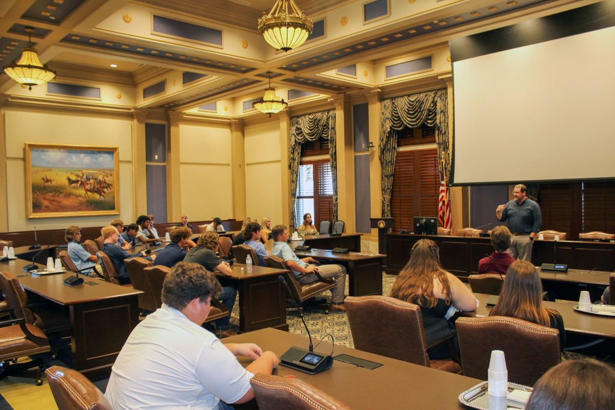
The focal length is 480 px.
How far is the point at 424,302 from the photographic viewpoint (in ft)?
10.2

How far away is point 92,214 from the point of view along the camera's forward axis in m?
12.6

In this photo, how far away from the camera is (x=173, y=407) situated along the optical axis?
187cm

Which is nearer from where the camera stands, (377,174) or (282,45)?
(282,45)

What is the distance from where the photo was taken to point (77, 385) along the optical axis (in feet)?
5.51

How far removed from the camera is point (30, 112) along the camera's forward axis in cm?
1187

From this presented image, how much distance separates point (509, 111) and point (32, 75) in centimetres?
739

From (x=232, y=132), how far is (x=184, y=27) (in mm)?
7096

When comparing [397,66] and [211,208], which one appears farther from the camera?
[211,208]

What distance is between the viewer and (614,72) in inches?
261

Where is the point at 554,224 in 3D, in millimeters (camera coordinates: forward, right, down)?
(8953, 4592, 358)

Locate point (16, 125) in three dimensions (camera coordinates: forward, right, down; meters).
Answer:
(11.70, -7.08, -1.93)

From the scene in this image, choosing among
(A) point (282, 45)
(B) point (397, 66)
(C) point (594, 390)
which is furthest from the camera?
(B) point (397, 66)

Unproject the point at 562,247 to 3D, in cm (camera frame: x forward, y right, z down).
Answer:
(723, 383, 63)

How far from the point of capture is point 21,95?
38.0ft

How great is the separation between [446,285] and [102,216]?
11530mm

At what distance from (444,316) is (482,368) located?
0.71 m

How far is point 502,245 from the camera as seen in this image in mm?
4645

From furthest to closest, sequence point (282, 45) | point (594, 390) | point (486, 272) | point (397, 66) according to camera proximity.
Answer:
point (397, 66), point (282, 45), point (486, 272), point (594, 390)

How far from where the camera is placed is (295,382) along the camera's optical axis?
151cm

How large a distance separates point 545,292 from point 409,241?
4.89 metres

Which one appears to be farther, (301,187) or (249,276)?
(301,187)

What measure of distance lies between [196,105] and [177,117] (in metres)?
1.10
